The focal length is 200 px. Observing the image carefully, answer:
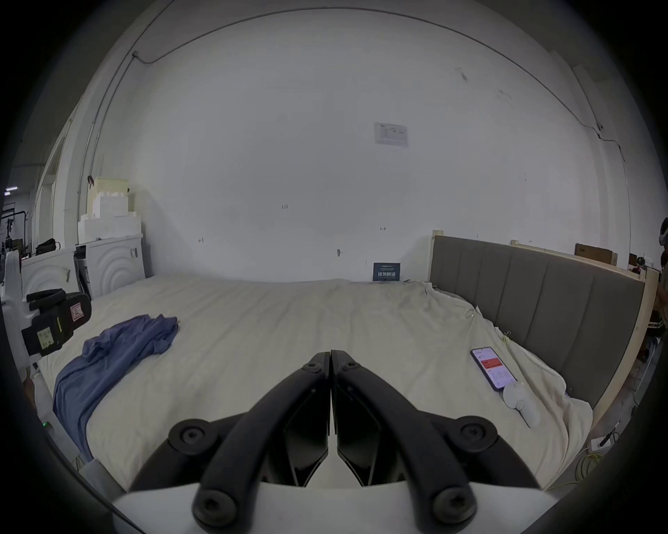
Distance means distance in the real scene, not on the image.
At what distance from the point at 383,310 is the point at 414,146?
107.2cm

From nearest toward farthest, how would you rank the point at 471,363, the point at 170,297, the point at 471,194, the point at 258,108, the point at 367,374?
the point at 367,374 < the point at 471,363 < the point at 170,297 < the point at 258,108 < the point at 471,194

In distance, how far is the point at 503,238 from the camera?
118.3 cm

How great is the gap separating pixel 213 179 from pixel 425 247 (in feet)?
4.943

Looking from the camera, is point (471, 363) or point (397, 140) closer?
point (471, 363)

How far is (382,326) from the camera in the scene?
0.637 m

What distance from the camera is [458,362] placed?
1.364 ft

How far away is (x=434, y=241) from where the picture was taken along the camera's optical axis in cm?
109.2

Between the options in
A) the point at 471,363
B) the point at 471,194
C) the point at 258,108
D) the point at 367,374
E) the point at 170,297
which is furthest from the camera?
the point at 471,194

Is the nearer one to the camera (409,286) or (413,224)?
(409,286)

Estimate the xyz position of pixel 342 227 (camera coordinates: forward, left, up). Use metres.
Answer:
(1.190, -0.051, 0.246)

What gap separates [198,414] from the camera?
251mm

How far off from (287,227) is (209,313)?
703mm

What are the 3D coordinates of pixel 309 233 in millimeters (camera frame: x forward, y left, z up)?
(1197, 154, 207)

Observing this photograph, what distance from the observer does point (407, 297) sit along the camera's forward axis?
0.891 m

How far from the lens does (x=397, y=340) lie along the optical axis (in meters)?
0.551

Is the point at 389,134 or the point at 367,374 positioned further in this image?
the point at 389,134

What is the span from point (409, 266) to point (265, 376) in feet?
3.590

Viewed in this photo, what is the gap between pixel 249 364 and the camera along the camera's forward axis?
43.0cm

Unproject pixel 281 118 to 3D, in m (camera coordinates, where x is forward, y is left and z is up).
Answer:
(1.032, 0.343, 0.978)

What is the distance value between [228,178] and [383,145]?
1.036 metres

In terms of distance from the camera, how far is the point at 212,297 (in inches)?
32.79

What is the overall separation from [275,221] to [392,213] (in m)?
0.731
